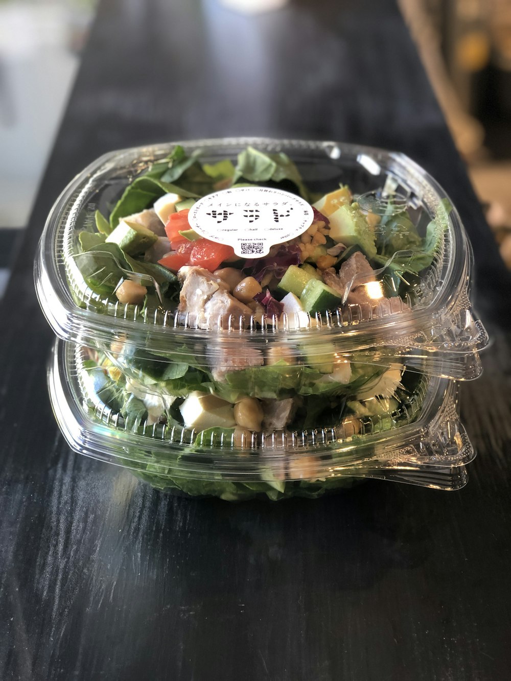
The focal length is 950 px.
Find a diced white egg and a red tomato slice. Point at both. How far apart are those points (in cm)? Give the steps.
Diced white egg: pixel (206, 412), depth: about 38.5 cm
Red tomato slice: pixel (210, 254), depth: about 39.7 cm
Gap in the image plane: about 6.5 cm
Depth gap = 39.7 - 38.5 = 1.2 cm
Total distance = sqrt(gap in the image plane^2 + depth gap^2) = sqrt(6.5^2 + 1.2^2) = 6.6 cm
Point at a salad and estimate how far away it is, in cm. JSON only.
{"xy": [252, 296], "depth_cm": 38.5}
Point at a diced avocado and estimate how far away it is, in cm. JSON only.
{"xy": [352, 229], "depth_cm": 40.5}
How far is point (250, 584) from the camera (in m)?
0.38
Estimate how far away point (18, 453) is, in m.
0.44
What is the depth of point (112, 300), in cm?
38.8
